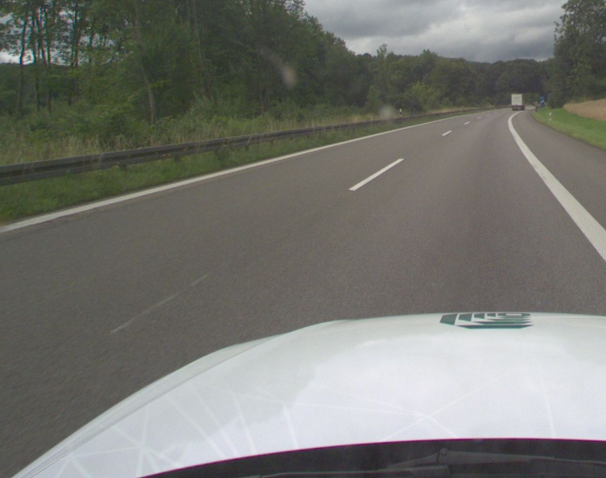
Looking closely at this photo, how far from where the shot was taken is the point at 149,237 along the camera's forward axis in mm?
7610

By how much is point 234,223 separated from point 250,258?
79.4 inches

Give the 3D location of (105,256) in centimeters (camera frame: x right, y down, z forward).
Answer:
(-191, 10, 687)

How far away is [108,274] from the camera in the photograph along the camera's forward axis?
20.4 ft

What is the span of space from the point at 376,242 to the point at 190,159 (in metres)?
9.58

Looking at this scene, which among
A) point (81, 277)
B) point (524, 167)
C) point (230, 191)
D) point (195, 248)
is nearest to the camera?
point (81, 277)

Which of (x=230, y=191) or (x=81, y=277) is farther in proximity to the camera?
(x=230, y=191)

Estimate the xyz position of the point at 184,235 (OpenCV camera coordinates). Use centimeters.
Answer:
(-132, -10, 768)

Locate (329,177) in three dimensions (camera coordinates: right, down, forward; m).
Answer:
(0.61, -1.27, 12.48)

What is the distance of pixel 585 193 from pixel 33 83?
208 ft

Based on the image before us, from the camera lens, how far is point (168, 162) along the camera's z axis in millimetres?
14591

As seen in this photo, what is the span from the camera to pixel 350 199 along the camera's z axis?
953 cm

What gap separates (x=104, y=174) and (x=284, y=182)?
318 centimetres

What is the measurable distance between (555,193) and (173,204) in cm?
627

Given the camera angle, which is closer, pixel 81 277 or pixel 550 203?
pixel 81 277

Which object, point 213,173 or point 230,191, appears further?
point 213,173

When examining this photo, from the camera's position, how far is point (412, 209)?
824cm

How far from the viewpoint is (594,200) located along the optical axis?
8082 mm

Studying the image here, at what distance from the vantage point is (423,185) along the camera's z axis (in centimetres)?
1055

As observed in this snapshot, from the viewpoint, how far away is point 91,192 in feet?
36.9

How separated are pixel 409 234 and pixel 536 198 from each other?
9.89 feet

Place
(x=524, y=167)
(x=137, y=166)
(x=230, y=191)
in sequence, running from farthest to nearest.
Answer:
(x=137, y=166) → (x=524, y=167) → (x=230, y=191)

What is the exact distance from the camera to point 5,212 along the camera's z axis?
9718mm
